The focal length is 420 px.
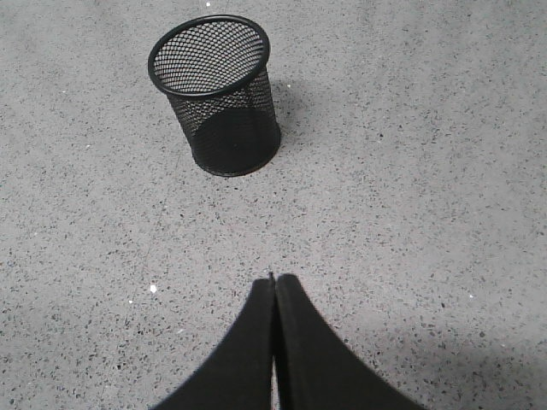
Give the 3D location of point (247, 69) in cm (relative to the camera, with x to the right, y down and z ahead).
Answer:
(-2.4, -10.4, 34.5)

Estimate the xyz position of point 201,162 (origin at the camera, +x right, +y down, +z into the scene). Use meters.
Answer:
(-0.065, -0.029, 0.358)

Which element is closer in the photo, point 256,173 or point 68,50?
point 256,173

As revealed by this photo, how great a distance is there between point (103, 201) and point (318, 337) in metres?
0.32

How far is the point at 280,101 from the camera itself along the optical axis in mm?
399

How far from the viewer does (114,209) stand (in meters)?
0.35

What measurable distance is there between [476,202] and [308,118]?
158 mm

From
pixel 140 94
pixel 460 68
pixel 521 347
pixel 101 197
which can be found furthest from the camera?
pixel 140 94

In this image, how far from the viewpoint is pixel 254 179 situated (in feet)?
1.15

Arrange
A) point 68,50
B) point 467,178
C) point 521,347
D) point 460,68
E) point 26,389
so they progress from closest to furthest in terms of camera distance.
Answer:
1. point 521,347
2. point 26,389
3. point 467,178
4. point 460,68
5. point 68,50

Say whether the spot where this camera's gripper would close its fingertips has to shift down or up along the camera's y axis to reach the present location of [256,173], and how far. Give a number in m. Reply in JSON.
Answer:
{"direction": "up", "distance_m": 0.051}

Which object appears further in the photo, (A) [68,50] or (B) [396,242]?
(A) [68,50]

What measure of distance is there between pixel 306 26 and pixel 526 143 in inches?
9.93

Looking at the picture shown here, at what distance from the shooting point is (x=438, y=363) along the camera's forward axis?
25.3cm

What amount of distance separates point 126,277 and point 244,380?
271 millimetres

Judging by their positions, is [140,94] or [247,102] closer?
[247,102]

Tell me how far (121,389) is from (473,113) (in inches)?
13.41

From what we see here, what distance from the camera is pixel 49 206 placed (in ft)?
1.19

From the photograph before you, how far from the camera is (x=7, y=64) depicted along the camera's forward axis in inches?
19.48

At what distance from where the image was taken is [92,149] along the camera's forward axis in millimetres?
395

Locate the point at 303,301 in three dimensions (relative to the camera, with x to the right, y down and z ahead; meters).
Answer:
(0.006, 0.024, 0.097)

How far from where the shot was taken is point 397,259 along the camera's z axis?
29.3cm

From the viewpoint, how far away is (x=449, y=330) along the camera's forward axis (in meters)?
0.26

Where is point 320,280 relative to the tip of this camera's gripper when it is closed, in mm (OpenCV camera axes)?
(30, 27, 175)

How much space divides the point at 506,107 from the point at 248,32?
22.4 centimetres

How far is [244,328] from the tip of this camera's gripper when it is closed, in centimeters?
3.3

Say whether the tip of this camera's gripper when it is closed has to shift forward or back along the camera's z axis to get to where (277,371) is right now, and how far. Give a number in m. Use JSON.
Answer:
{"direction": "back", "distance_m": 0.018}
